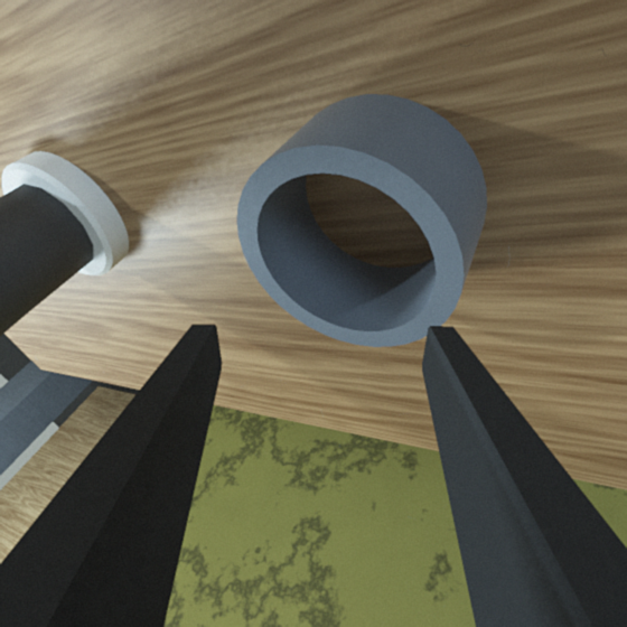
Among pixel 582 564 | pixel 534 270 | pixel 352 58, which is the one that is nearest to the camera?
pixel 582 564

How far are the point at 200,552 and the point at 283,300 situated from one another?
606 millimetres

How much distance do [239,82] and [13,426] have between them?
210.0 cm

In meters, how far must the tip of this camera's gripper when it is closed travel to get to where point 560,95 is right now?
0.12

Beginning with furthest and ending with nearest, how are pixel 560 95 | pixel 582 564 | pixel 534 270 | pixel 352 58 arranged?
pixel 534 270 → pixel 352 58 → pixel 560 95 → pixel 582 564

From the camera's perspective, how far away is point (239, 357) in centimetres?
36.1

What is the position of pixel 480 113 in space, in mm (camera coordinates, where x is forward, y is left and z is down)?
(161, -62, -74)

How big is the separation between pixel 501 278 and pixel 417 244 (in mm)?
42

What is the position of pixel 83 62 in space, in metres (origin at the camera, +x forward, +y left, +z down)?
(0.223, 0.117, -0.128)

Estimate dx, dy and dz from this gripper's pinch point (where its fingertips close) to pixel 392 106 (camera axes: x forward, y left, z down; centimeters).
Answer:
(3.8, -2.7, -8.6)

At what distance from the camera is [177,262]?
1.007 feet

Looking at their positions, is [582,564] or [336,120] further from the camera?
[336,120]

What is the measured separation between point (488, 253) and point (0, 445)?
214.9cm

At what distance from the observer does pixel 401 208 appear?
0.664 feet

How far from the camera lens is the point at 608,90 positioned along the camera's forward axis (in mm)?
141

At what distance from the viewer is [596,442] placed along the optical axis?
0.25 metres

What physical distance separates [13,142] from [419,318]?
0.29 meters

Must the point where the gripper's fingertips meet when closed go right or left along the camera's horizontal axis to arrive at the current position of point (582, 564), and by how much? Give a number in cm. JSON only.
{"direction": "right", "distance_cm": 3.1}

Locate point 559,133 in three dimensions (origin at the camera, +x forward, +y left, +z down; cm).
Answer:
(15.5, -8.7, -6.4)

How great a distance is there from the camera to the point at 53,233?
0.897 feet

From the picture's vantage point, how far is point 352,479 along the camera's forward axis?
2.205 feet

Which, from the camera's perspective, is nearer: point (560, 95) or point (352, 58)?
point (560, 95)

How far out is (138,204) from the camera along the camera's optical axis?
0.925 ft

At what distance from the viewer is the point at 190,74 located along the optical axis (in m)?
0.20

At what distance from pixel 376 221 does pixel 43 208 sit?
8.24 inches
